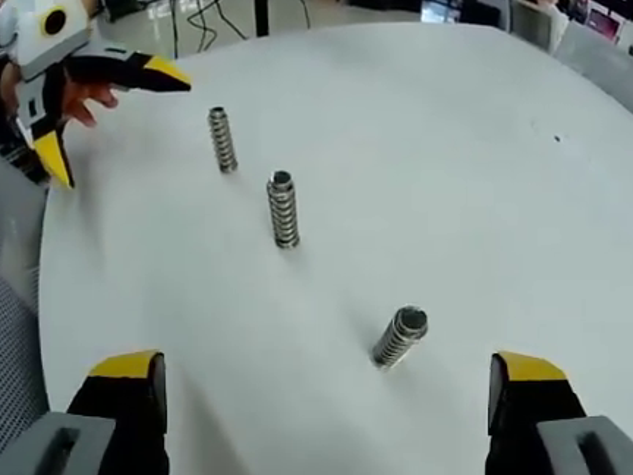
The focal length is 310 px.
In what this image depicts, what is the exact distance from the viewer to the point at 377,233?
0.705 feet

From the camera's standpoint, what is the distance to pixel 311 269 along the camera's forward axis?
19.7 cm

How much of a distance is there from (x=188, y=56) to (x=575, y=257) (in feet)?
2.067

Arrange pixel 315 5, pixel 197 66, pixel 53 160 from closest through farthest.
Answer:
pixel 53 160
pixel 197 66
pixel 315 5

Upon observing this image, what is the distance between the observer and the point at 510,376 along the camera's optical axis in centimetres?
7.5

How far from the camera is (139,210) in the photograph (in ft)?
0.754

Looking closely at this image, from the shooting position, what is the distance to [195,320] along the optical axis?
174 millimetres

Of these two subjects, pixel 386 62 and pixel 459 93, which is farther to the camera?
pixel 386 62

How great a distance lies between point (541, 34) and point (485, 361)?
2.237 meters

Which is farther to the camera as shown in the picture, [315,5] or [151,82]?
[315,5]

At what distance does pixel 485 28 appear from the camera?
0.718 metres

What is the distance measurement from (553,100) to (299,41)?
19.09 inches

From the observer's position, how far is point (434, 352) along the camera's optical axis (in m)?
0.161

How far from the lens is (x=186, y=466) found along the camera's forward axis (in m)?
0.119

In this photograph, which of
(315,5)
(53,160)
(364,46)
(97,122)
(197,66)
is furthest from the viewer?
(315,5)

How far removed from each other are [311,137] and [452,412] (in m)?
0.256

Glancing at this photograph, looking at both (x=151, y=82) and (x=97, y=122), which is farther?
(x=97, y=122)

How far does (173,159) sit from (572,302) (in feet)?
1.210

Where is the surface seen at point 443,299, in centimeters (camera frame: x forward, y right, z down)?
(18.2, 8.0, 4.0)

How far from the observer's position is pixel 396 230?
0.216 metres

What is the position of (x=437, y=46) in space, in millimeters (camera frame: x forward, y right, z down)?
(508, 246, -384)

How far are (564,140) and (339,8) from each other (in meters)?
4.359

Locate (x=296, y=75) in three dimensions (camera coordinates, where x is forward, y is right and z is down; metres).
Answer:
(0.384, -0.027, -0.221)
